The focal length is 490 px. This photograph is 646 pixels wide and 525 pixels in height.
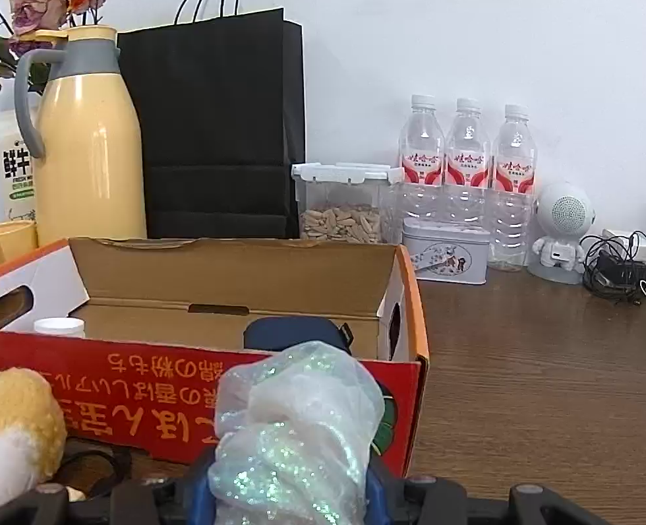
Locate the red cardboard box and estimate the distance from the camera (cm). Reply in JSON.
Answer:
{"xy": [170, 386], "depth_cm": 21.6}

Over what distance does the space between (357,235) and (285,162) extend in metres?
0.13

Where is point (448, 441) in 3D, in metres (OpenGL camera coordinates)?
(0.074, -0.101, -0.263)

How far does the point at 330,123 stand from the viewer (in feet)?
2.25

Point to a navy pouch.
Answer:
(295, 335)

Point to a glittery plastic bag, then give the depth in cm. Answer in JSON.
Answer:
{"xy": [298, 452], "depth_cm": 11.2}

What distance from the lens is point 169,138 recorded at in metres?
0.62

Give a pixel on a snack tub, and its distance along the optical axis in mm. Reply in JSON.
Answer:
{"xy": [341, 208], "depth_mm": 578}

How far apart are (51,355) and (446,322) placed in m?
0.34

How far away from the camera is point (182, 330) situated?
1.340ft

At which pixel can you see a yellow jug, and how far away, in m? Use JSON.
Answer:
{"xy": [88, 155], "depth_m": 0.495}

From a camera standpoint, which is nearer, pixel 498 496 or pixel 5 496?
pixel 5 496

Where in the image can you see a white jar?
(59,326)

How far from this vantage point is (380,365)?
0.20m

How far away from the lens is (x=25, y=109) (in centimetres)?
44.2

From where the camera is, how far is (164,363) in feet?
0.70

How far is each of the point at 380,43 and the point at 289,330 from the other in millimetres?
487

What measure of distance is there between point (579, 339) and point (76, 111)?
1.885ft

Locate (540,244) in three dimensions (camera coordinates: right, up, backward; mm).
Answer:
(303, 34, -641)

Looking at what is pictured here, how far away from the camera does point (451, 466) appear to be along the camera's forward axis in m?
0.24

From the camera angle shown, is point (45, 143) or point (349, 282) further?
point (45, 143)

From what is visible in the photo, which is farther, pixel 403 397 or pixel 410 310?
pixel 410 310

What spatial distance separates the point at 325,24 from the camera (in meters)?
0.65
